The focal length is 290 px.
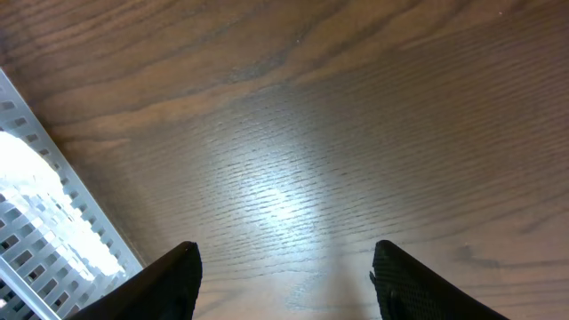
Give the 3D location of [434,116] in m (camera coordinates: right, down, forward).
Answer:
(0.110, -0.030, 0.208)

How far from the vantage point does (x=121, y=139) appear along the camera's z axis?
235 millimetres

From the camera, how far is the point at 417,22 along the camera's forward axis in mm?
184

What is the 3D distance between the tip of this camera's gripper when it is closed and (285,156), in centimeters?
14.0

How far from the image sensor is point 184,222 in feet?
0.872

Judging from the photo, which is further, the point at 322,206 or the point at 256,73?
the point at 322,206

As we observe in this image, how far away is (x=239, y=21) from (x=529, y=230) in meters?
0.285

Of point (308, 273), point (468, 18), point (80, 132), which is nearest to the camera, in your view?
point (468, 18)

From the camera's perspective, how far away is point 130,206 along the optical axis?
0.863 ft

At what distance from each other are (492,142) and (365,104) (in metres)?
0.100

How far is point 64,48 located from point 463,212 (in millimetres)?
335

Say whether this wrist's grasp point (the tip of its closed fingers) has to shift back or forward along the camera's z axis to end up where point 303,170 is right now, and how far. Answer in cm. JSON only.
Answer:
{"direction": "forward", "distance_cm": 13.9}

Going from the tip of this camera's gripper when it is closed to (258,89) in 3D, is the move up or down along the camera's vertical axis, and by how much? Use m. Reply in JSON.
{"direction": "up", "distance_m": 0.085}

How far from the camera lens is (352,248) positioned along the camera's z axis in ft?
0.863

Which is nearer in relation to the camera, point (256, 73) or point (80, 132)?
point (256, 73)

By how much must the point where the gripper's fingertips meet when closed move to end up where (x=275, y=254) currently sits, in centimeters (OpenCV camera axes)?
(-0.6, 5.6, 17.8)

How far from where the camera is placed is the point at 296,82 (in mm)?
205

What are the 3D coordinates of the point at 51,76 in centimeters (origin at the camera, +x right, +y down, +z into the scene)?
(-17.6, -6.3, 21.7)

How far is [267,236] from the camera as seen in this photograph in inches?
10.40

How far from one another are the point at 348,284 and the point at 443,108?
0.603 ft

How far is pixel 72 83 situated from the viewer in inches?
8.60

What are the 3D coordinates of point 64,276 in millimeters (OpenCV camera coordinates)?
(-163, 88, 214)

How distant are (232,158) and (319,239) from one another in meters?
0.108

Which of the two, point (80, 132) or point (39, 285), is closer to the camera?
point (39, 285)

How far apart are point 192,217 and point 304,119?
13.6 cm

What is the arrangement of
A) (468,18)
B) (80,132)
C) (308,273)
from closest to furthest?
(468,18) → (80,132) → (308,273)

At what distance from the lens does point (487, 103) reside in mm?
201
